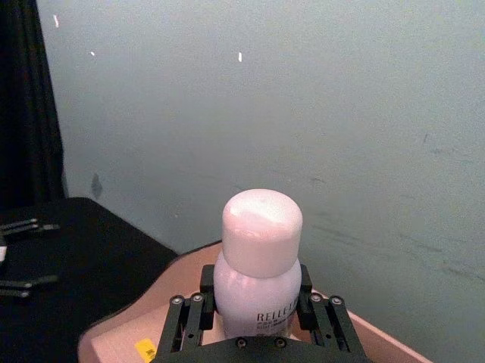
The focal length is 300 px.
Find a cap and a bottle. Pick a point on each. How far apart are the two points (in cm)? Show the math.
Cap: pixel (261, 218), depth: about 11.5 cm
Bottle: pixel (256, 270), depth: about 12.0 cm
Gap across the image: about 2.1 cm
Depth gap = 12.0 - 11.5 = 0.5 cm
Total distance = sqrt(gap across the image^2 + depth gap^2) = sqrt(2.1^2 + 0.5^2) = 2.2 cm
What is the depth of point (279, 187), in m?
0.40
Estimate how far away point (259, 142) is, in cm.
40.6
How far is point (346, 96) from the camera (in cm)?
31.6
